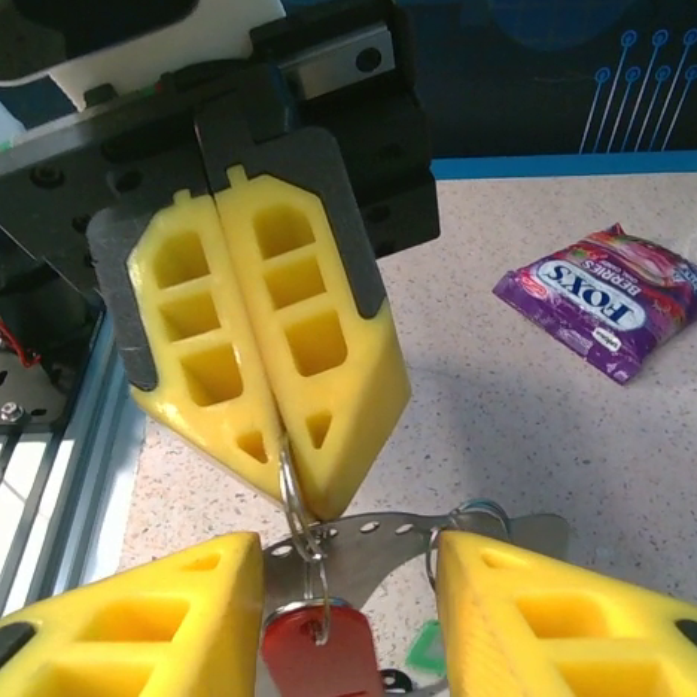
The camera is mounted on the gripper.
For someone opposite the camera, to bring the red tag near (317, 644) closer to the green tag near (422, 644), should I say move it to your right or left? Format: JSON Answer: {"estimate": "left"}
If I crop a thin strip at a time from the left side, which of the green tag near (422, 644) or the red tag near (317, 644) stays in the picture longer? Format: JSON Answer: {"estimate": "the green tag"}
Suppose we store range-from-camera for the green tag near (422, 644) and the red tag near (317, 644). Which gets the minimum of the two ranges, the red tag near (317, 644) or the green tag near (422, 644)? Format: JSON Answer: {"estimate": "the red tag"}
